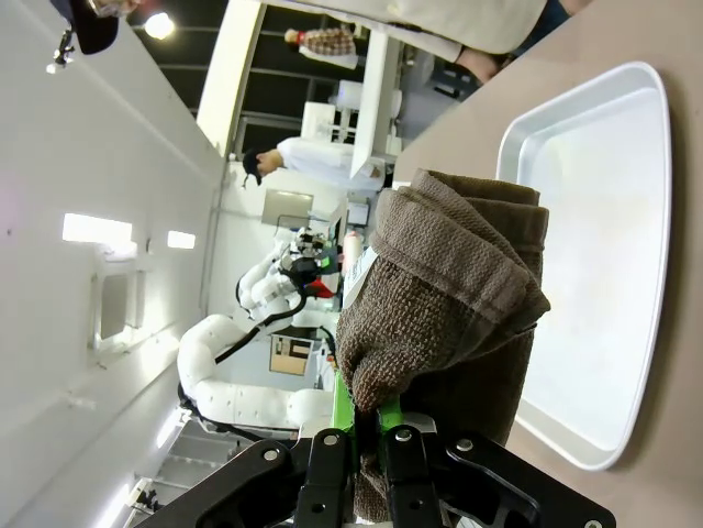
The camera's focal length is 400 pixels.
From the lens, the surface at (33, 241) is about 1.77 m away.
The distance separating the surface at (450, 218) and the surface at (281, 367) is roughly 3.55 m.
The camera is separated from the brown towel cloth at (450, 285) by 0.11 m.
The camera sees the surface at (197, 188) at a depth of 5.08 m.
The distance between the lens and the surface at (281, 367) is 3.49 m.
The picture puts the surface at (437, 136) at a depth of 0.87 m.
